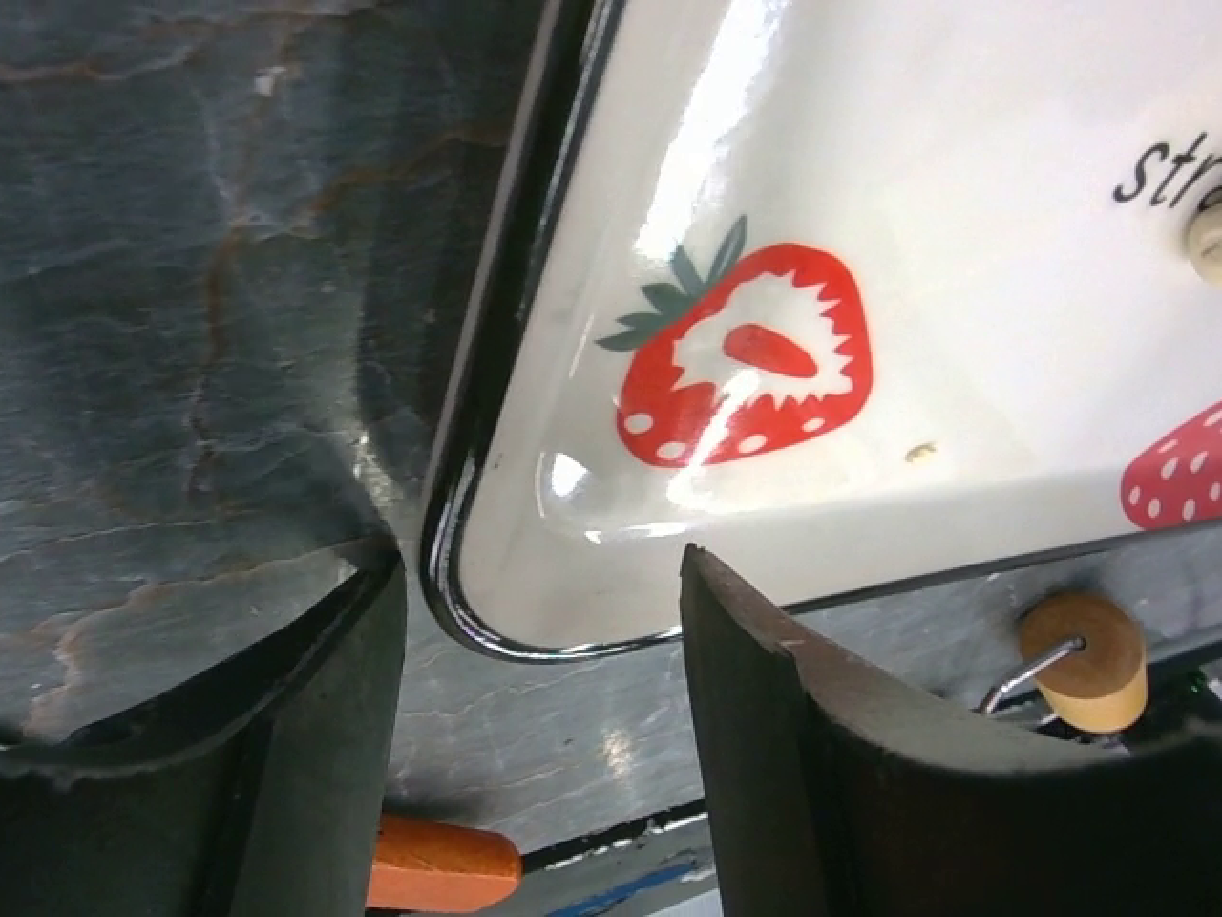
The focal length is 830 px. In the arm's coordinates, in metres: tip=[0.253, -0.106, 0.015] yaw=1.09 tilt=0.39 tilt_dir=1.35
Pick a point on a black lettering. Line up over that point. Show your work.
Black lettering: pixel (1161, 148)
Where the gripper would land: (530, 539)
Offset right in the image ~ 0.120 m
Offset up in the image ~ 0.055 m
Image right, in the arm's axes = (cos(yaw), sin(yaw)) = (cos(1.09), sin(1.09)) = (0.462, 0.887)
Image up, in the arm's axes = (-sin(yaw), cos(yaw)) = (-0.887, 0.462)
Move = offset right * image right + offset up * image up = 0.120 * (0.462, 0.887) + 0.055 * (-0.887, 0.462) = (0.007, 0.132) m
Target = tip + move = (0.253, -0.106) + (0.007, 0.132) = (0.260, 0.026) m
Distance to move = sqrt(0.007**2 + 0.132**2) = 0.132 m
Lined up before moving (within 0.02 m)? 0.132 >= 0.02, so no
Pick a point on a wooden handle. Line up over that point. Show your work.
Wooden handle: pixel (447, 868)
Where the gripper would land: (530, 539)
Offset right in the image ~ -0.029 m
Offset up in the image ~ -0.113 m
Image right, in the arm's axes = (cos(yaw), sin(yaw)) = (cos(1.09), sin(1.09)) = (0.462, 0.887)
Image up, in the arm's axes = (-sin(yaw), cos(yaw)) = (-0.887, 0.462)
Move = offset right * image right + offset up * image up = -0.029 * (0.462, 0.887) + (-0.113) * (-0.887, 0.462) = (0.087, -0.078) m
Target = tip + move = (0.253, -0.106) + (0.087, -0.078) = (0.340, -0.184) m
Distance to move = sqrt(0.087**2 + (-0.078)**2) = 0.117 m
Lined up before moving (within 0.02 m)? 0.117 >= 0.02, so no
